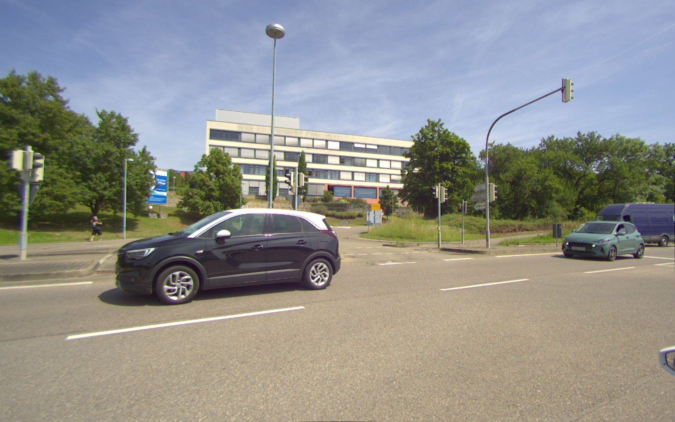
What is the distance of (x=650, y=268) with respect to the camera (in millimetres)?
10482

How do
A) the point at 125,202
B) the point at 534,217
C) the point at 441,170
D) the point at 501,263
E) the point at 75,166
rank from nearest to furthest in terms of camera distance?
the point at 501,263 → the point at 75,166 → the point at 125,202 → the point at 534,217 → the point at 441,170

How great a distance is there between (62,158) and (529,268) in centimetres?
3476

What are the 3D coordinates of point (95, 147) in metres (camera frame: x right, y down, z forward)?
(-20.83, -5.36, 29.45)

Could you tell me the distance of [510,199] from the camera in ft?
140

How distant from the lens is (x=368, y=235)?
113 feet

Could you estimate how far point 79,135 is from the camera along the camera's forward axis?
29324mm

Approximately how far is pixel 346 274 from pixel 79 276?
5.86 metres

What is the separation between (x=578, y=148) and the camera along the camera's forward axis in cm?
4308

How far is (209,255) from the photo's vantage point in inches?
231

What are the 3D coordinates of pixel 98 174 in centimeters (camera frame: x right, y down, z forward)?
(-2077, -326, 2975)

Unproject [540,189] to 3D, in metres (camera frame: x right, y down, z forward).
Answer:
(24.54, -2.82, 42.30)

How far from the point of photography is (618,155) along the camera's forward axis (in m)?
44.7

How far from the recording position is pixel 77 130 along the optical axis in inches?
1236

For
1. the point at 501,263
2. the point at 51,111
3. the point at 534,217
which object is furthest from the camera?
the point at 534,217

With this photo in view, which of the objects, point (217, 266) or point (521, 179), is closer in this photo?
point (217, 266)

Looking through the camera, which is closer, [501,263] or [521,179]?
[501,263]

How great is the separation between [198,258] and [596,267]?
11151 mm

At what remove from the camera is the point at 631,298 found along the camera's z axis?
652 centimetres

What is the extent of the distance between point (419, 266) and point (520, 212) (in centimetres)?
3830

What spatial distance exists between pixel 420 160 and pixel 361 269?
35.5 metres

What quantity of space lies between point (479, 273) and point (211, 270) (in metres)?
6.66

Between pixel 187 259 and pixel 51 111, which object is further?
pixel 51 111
